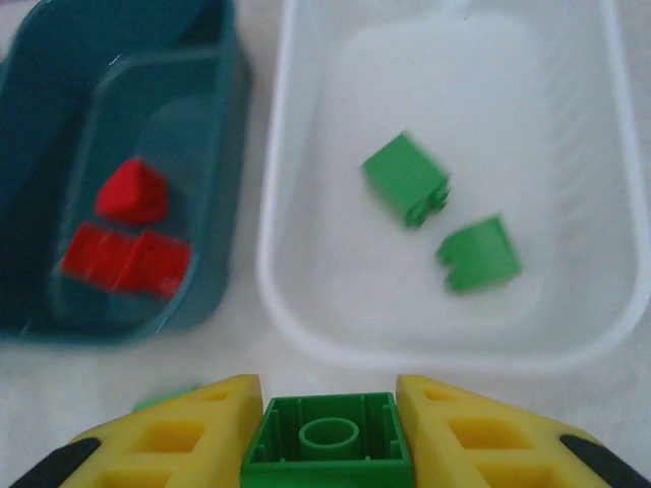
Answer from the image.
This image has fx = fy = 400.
Range to the green brick at pixel <326, 437>? [m] No need to be exact. Digits only. Answer: 0.08
Is the surface at <320, 216> less than 0.1 meters out from the lens? (yes/no) Answer: No
Check which of the surface at <21, 126> and the surface at <289, 102> is farther from the camera. Answer: surface at <21, 126>
Which lies at the greater depth: the surface at <480, 325> or the white bin at pixel <270, 234>? Answer: surface at <480, 325>
Report the point-to-point distance between the surface at <320, 216> and the green brick at pixel <326, 437>. [m] No need to be exact. Digits only. Answer: 0.18
Estimate the camera's range to the surface at <533, 439>. [m] No need to be exact. Digits only. Answer: 0.06
